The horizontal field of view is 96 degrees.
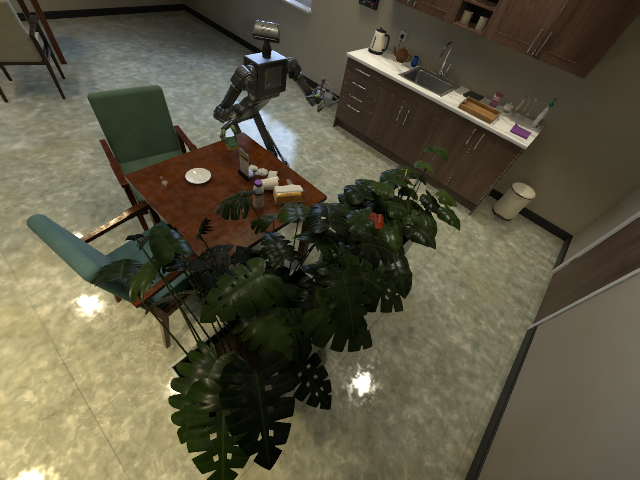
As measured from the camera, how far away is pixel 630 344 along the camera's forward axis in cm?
138.9

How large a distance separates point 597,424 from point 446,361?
3.081 feet

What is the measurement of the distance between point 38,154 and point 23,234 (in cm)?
101.6

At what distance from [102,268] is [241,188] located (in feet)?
2.942

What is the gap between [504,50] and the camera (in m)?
2.767

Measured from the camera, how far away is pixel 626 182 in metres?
2.652

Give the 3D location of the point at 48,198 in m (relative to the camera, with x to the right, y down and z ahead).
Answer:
(-2.300, -0.352, 2.434)

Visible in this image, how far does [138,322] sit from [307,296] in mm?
1403

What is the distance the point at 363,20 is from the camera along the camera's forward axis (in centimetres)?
351.5

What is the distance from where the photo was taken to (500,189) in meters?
3.424

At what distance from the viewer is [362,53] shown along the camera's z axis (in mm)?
3272

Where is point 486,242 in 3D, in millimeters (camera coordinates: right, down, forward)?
(1740, 26, 3002)

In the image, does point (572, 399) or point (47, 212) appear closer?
point (572, 399)

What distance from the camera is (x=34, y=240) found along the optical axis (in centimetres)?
217.8

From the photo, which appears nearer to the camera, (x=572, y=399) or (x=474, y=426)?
(x=572, y=399)

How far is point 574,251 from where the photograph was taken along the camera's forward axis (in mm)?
2808

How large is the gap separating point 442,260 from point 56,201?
345.1 centimetres

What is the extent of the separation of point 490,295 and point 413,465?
1558mm

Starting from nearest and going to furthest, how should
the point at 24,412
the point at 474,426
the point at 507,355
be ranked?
the point at 24,412 < the point at 474,426 < the point at 507,355

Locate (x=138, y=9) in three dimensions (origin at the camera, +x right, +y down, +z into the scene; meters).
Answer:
(-3.297, -4.187, 5.219)

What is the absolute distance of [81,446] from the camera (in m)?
1.509

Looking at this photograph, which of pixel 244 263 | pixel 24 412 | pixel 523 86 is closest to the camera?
pixel 244 263

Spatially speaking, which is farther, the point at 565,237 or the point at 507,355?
the point at 565,237
